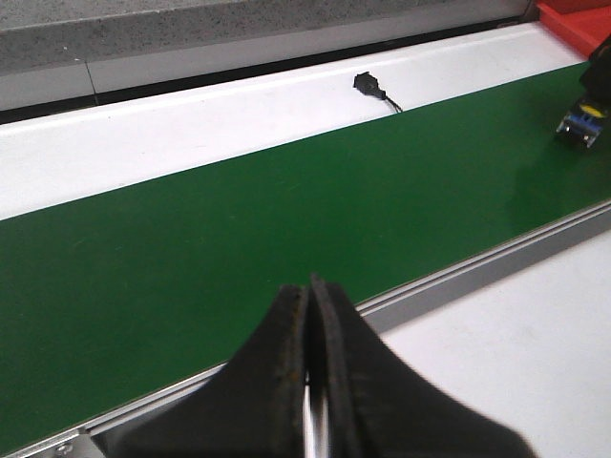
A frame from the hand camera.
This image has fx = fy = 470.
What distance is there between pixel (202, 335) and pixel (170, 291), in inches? About 1.4in.
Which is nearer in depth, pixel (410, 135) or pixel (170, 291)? Pixel (170, 291) is the nearer one.
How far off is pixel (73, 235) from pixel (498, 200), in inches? It's about 11.9in.
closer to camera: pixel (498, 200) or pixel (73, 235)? Pixel (73, 235) sits closer.
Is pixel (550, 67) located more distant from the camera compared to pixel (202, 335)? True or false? true
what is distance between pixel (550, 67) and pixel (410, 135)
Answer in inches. roughly 13.1in
